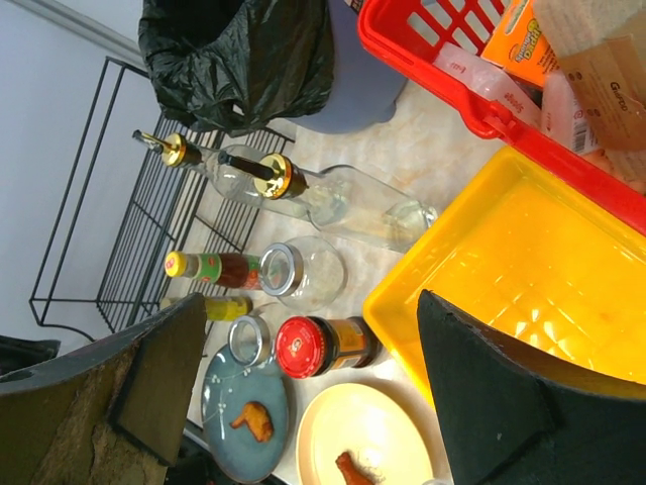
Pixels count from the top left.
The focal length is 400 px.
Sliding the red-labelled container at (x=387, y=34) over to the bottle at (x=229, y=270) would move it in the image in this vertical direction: down.
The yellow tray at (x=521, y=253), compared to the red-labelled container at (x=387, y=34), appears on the right side in the image.
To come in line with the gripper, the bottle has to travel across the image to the right.
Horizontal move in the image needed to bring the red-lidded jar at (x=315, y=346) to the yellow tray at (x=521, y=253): right.
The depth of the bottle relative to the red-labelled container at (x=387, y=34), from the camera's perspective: farther.
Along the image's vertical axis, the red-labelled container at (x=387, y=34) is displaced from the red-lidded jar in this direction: up.
